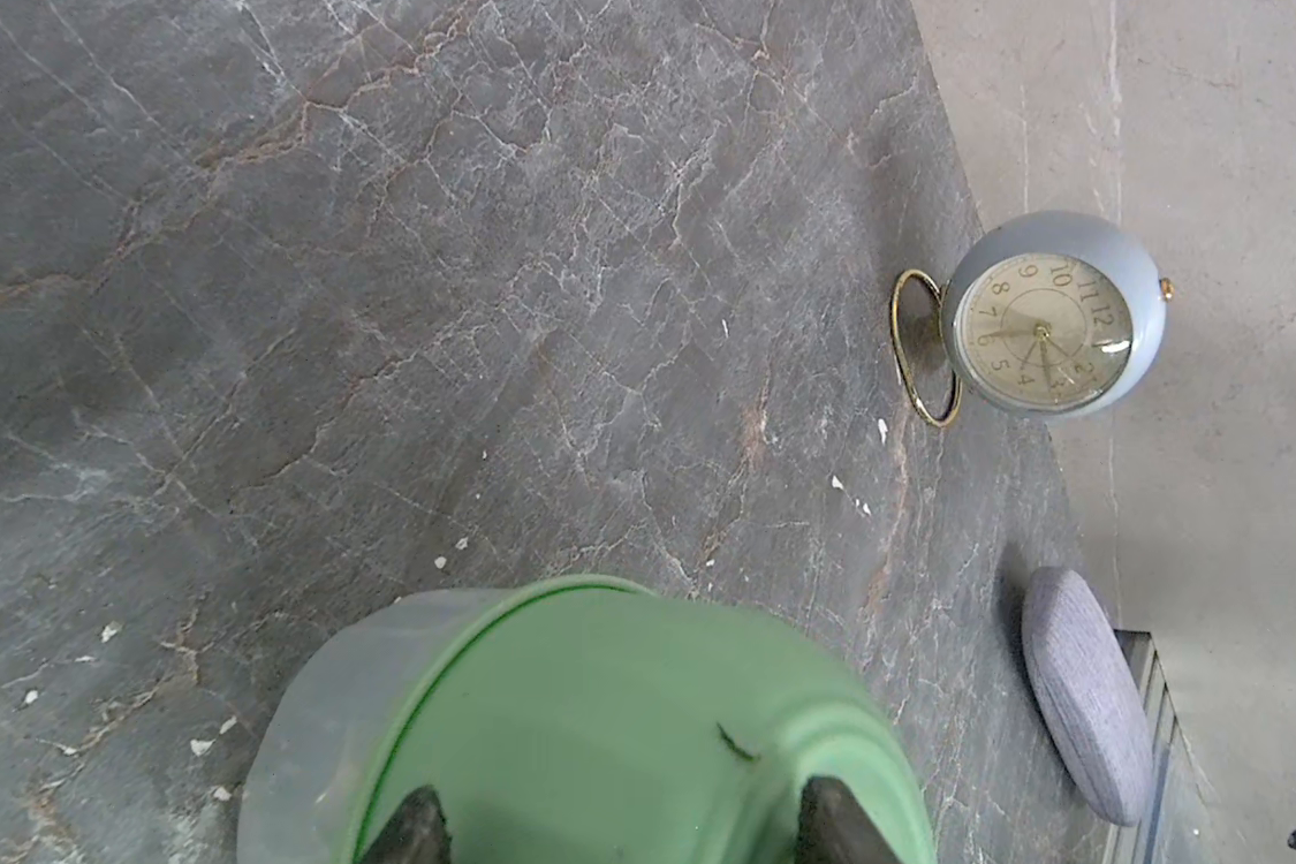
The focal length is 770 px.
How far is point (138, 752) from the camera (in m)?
0.144
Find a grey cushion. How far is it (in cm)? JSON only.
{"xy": [1086, 697], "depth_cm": 39.9}
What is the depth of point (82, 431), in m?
0.144
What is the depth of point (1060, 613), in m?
0.395
